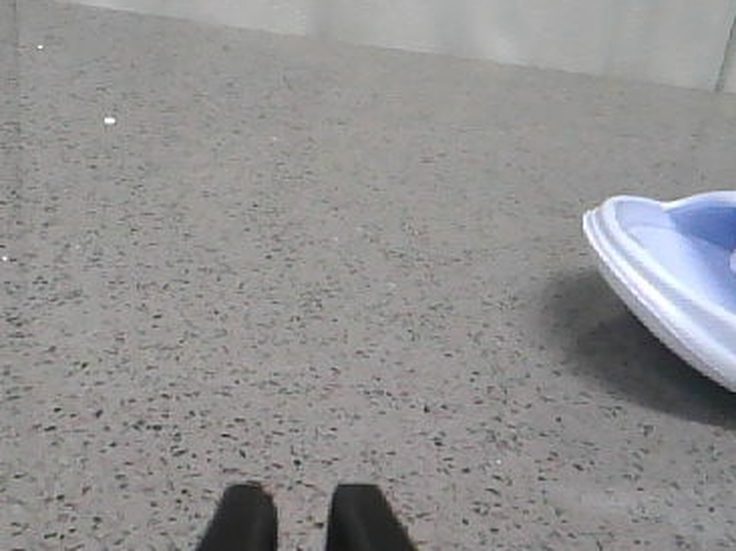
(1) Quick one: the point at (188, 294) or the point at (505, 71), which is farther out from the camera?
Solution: the point at (505, 71)
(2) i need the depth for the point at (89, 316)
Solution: roughly 28.8 cm
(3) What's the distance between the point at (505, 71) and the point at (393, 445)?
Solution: roughly 39.5 cm
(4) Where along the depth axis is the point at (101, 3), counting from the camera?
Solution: roughly 59.4 cm
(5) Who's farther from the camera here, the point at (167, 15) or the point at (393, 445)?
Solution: the point at (167, 15)
